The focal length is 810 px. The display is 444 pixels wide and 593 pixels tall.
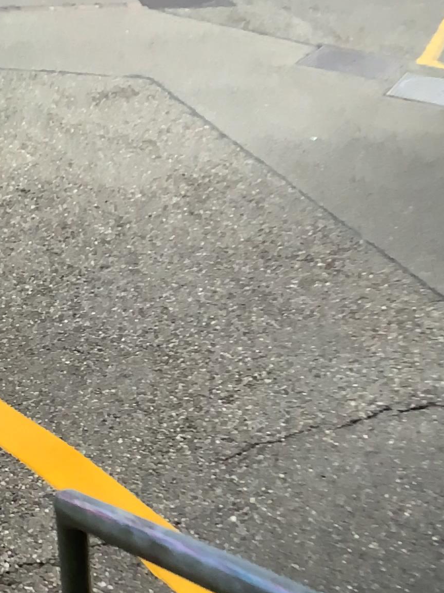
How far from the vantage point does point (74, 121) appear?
16.2 feet

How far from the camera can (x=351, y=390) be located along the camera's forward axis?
9.49 ft

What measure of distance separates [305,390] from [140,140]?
7.65ft

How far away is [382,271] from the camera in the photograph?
143 inches

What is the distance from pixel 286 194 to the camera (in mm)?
4217

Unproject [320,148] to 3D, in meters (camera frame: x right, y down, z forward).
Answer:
(0.57, -0.85, 4.77)

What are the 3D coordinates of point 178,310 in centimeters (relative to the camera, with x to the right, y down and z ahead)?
(-18, 6, 329)

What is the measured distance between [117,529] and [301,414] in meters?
1.92

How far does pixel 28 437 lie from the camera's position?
98.7 inches

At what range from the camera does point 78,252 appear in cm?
363

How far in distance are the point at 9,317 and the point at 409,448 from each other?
5.26 ft

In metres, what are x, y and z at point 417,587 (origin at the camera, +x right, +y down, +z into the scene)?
(0.53, 0.79, 2.19)

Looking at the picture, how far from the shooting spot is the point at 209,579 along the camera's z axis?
30.3 inches

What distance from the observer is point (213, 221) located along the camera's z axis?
3927mm

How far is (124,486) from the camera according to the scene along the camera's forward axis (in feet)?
7.98
